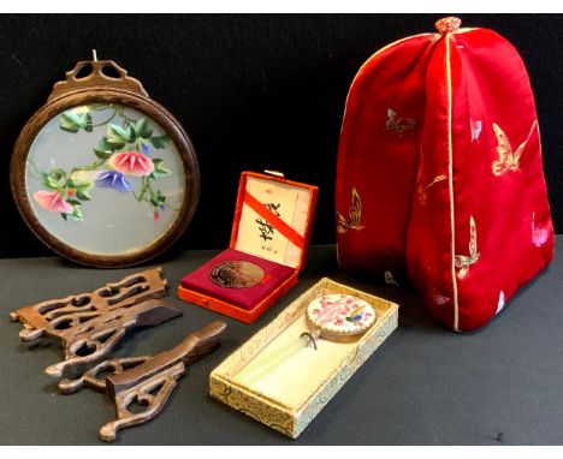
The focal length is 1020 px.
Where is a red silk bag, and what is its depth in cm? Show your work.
Position in the image: (444, 172)
Edge pixels: (437, 23), (458, 328)
Size in pixels = √((458 - 437)² + (328 - 23)²) = 306 px
Actual size ≈ 30.8 cm
Depth = focal length × actual size / size in pixels = 1020 × 30.8 / 306 = 102.7 cm
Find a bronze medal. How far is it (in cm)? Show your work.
Position in the image: (236, 274)
Edge pixels: (209, 274), (264, 274)
Size in pixels = 264 - 209 = 55 px
Actual size ≈ 5.9 cm
Depth = focal length × actual size / size in pixels = 1020 × 5.9 / 55 = 109.4 cm
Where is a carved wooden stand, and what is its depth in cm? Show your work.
Position in the image: (96, 317)
Edge pixels: (23, 340), (165, 292)
Size in pixels = √((165 - 23)² + (340 - 292)²) = 150 px
Actual size ≈ 15.4 cm
Depth = focal length × actual size / size in pixels = 1020 × 15.4 / 150 = 104.7 cm
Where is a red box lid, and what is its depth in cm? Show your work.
Position in the image: (273, 218)
Edge pixels: (262, 174), (286, 264)
Size in pixels = √((286 - 262)² + (264 - 174)²) = 93 px
Actual size ≈ 10.4 cm
Depth = focal length × actual size / size in pixels = 1020 × 10.4 / 93 = 114.1 cm
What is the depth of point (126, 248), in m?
1.158
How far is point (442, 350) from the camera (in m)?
1.015
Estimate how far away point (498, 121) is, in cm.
101.7
